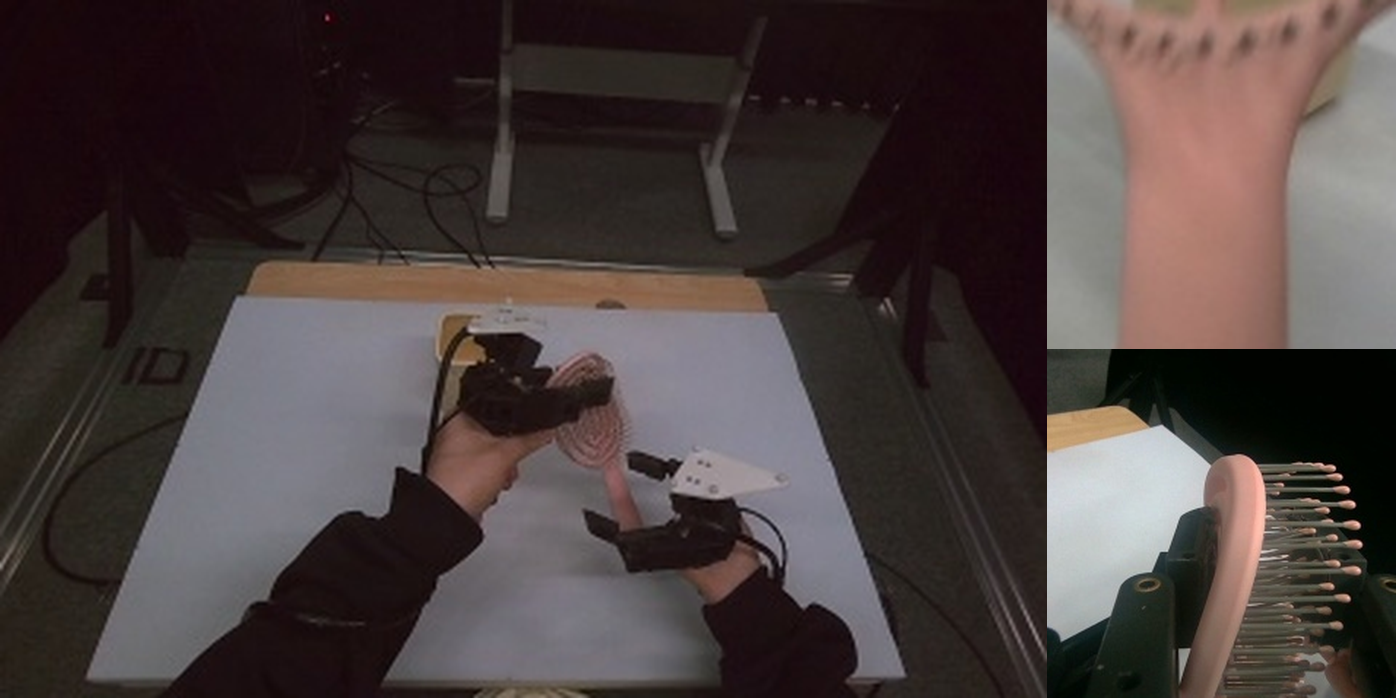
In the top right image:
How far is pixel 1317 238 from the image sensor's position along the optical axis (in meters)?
0.277

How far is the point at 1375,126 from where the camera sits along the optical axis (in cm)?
34.1

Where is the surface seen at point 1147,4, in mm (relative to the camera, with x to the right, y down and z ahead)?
(-33, -74, 309)

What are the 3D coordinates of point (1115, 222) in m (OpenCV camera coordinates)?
(-0.042, 0.019, 0.274)

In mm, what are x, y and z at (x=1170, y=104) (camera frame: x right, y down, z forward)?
(-8, -11, 107)

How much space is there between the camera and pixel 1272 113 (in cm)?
11.0

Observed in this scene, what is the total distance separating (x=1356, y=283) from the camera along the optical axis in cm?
26.1

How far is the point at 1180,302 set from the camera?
0.352 ft

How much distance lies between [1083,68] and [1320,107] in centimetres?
12.1

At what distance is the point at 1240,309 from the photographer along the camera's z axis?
0.109m

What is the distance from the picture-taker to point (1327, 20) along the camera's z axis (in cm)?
10.9

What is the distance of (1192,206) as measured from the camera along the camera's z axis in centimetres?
10.7

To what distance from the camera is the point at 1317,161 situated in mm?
317
